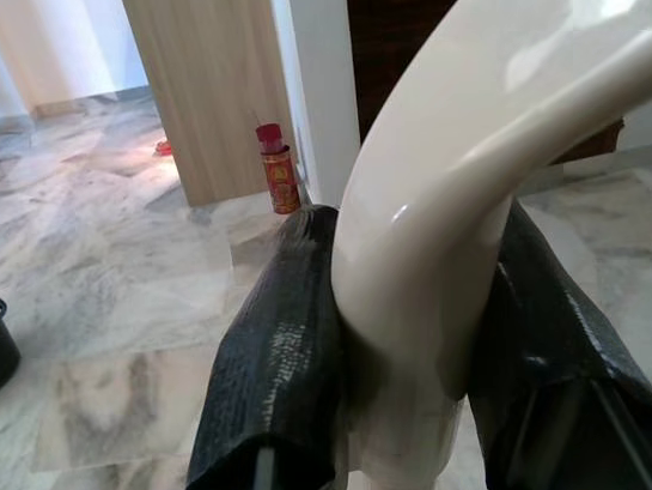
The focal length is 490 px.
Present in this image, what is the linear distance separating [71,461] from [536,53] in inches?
45.77

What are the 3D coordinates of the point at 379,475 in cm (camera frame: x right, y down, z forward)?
(1.1, 4.5, 9.5)

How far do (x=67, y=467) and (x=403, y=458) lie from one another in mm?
1111

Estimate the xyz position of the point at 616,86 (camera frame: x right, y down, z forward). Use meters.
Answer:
(0.043, -0.024, 0.070)

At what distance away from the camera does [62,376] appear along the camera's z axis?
3.933 ft

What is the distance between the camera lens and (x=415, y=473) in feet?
0.312

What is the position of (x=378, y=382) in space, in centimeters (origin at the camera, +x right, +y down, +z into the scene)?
(0.8, 2.0, 7.0)

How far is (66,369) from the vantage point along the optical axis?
1.217m

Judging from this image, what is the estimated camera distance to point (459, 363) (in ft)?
0.229

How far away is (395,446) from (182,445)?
101.5 cm

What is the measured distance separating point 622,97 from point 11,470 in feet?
4.068

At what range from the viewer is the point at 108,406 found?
1.097m

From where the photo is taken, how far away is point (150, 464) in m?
0.961

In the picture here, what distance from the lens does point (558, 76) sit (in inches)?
2.90

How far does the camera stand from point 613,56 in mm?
68

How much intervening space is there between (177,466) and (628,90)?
40.94 inches

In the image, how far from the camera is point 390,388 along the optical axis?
0.071 m
